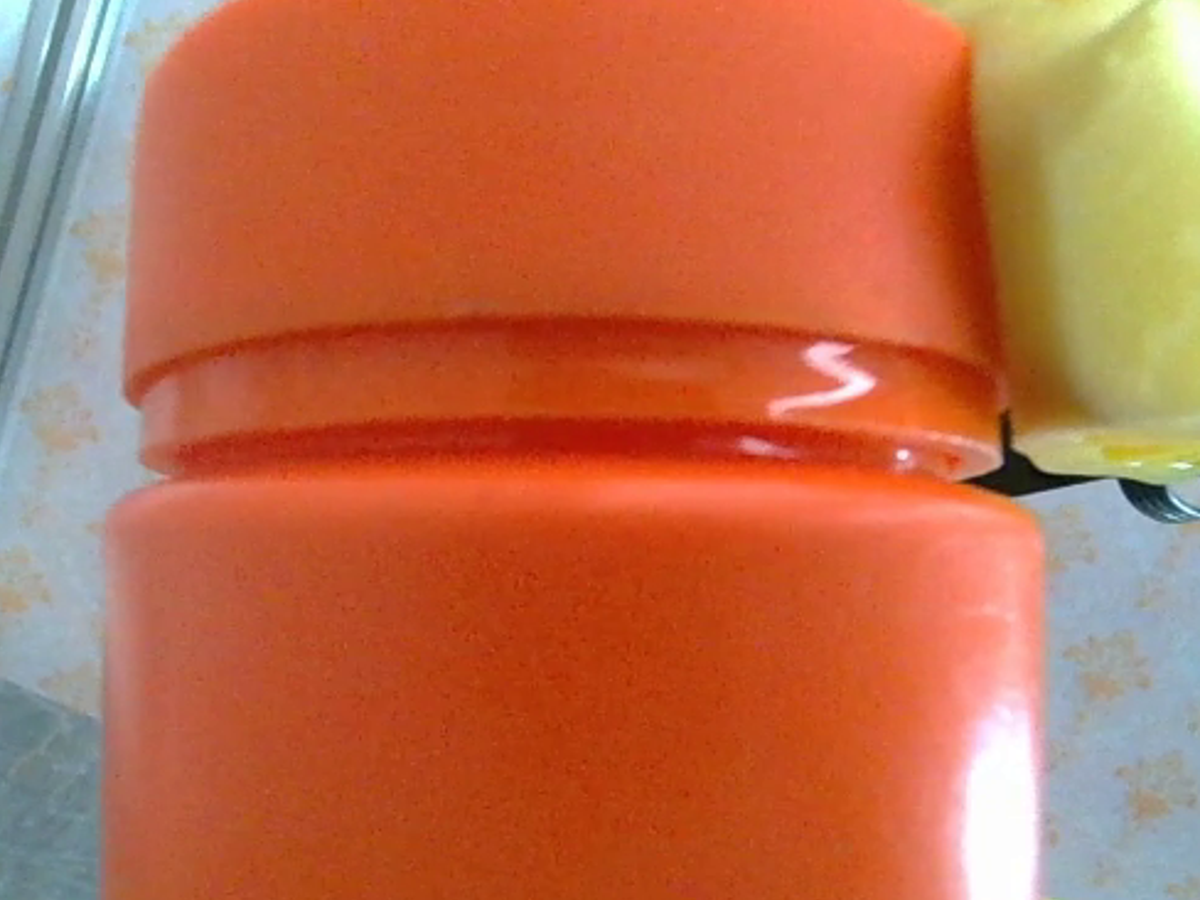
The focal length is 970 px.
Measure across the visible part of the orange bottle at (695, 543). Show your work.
True span ~ 5.5 cm
Endpoints: (109, 543), (1038, 543)
Apparent span = 1038 - 109 = 929 px
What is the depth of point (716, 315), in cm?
4.9
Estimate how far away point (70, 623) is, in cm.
68.2
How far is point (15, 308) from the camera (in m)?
0.62
